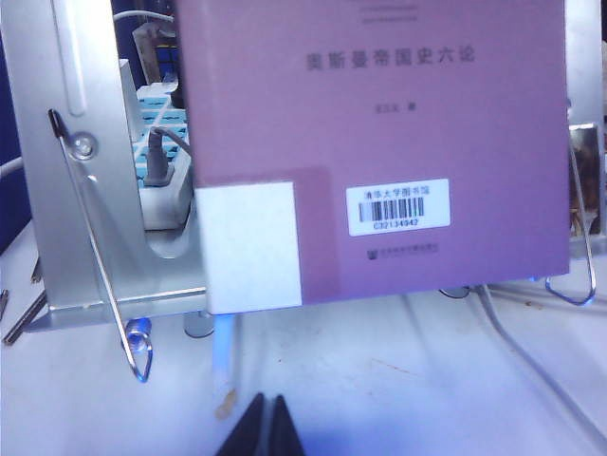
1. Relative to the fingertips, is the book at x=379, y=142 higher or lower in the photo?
The book at x=379, y=142 is higher in the photo.
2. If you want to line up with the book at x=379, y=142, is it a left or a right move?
I'm going with right.
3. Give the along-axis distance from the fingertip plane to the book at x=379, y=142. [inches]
3.2 inches.
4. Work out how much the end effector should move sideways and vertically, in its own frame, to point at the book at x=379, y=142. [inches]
It's 1.3 inches right and 1.3 inches up in the gripper's frame.
